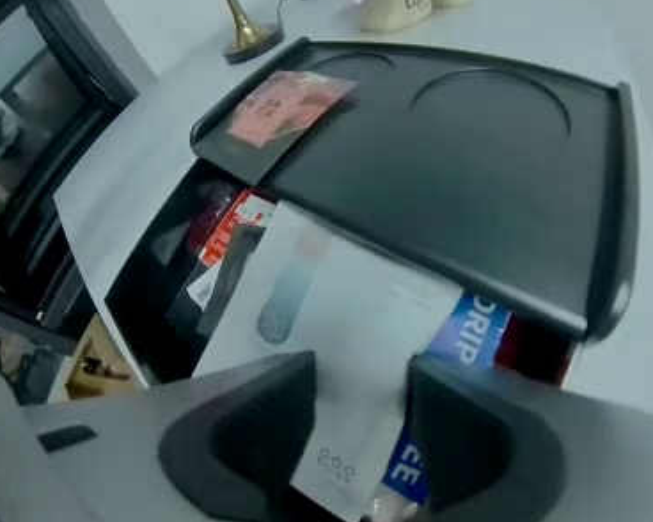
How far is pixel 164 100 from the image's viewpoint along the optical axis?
46.6 cm

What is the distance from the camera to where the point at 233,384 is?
81 millimetres

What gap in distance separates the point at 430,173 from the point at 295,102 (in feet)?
0.314

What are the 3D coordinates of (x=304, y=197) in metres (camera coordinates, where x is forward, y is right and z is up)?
(0.120, -0.011, 0.029)

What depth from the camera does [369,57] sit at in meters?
0.153

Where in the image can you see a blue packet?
(469, 334)

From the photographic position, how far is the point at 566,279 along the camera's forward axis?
67 millimetres

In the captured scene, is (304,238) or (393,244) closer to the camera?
(393,244)

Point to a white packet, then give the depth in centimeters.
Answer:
[345, 315], 11.8 centimeters

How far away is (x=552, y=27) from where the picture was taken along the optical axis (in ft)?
0.666

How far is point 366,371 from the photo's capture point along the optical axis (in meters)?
0.112

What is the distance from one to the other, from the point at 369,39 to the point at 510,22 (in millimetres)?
213

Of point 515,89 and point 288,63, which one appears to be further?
point 288,63

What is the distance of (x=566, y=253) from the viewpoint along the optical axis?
0.069 metres

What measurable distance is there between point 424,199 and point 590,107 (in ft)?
0.345

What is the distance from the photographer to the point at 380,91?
0.435 feet

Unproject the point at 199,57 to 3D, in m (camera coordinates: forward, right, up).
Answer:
(0.525, -0.332, 0.484)

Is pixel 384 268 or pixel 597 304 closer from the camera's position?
pixel 597 304

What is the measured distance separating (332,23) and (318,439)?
0.564 m
